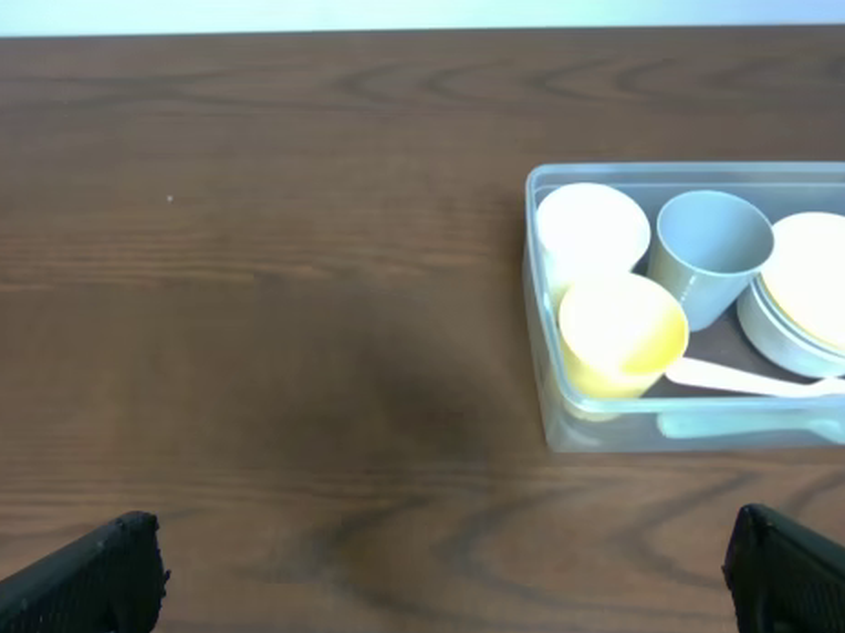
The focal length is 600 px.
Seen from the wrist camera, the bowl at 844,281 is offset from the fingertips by 29.7 centimeters to the right.
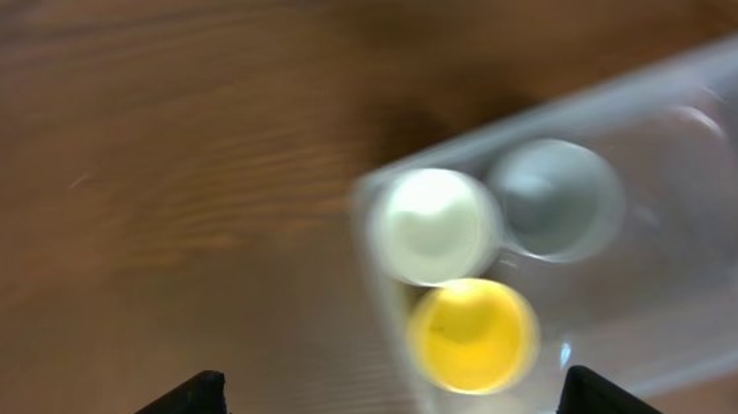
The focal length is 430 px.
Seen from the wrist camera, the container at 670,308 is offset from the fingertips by 24.1 centimeters to the right.
